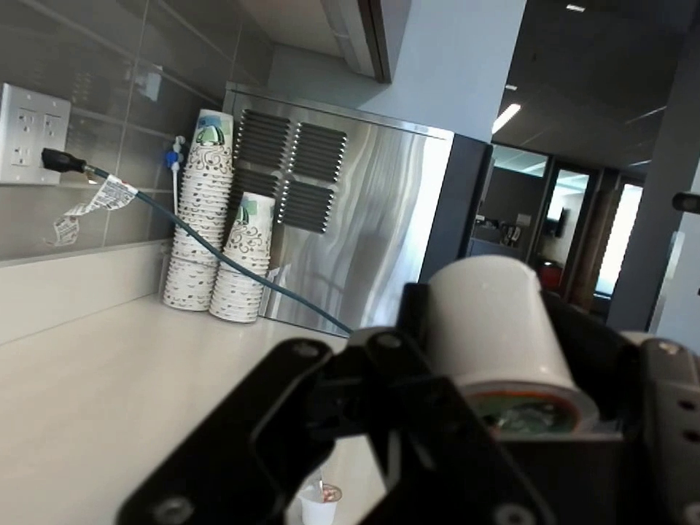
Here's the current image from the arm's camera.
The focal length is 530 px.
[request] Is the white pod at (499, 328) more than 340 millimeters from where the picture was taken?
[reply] No
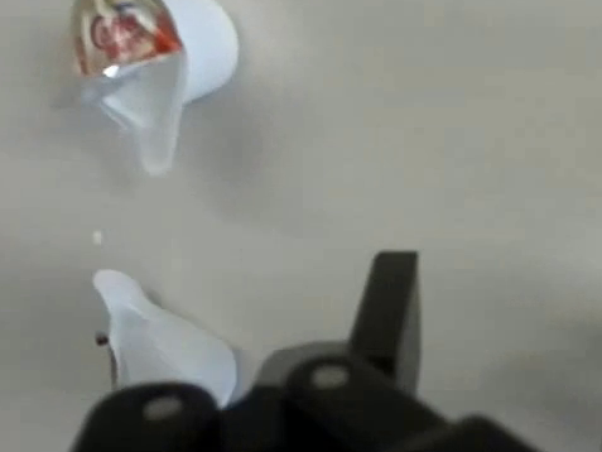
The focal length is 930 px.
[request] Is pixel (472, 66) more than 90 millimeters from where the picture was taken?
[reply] Yes
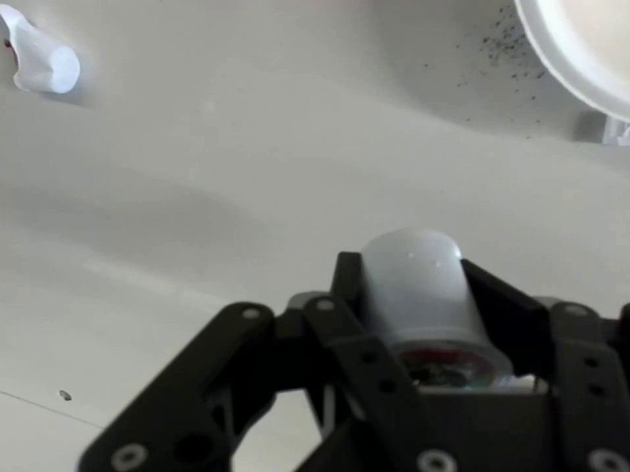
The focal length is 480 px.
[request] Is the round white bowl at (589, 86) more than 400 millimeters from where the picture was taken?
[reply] No
